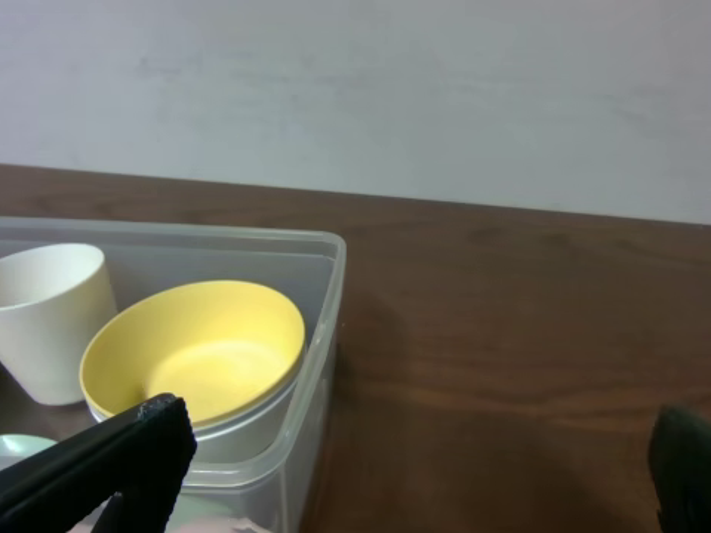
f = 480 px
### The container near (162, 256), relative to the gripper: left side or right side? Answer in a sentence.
To line up with the container near (162, 256), the gripper must shift left.

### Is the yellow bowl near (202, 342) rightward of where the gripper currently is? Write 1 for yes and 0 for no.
0

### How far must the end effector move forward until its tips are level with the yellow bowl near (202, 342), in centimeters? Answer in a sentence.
For the fingertips to be even with the yellow bowl near (202, 342), the arm must advance 20.2 cm.

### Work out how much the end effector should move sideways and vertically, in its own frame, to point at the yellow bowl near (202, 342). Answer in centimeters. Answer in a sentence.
The sideways and vertical offset from the gripper's axis to the yellow bowl near (202, 342) is 14.5 cm to the left and 11.3 cm down.

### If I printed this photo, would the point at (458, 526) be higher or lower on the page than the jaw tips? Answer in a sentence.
The point at (458, 526) is lower in the photo.

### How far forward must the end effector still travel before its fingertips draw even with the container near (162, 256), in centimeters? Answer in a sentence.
Only counting the approach direction, the container near (162, 256) is forward of the fingertip plane by 21.9 cm.

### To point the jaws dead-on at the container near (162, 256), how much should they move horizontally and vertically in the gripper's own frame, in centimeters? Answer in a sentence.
To center the container near (162, 256) on the tool axis, the gripper moves 16.9 cm to the left and 5.6 cm down.

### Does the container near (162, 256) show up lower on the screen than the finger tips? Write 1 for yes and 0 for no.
0.

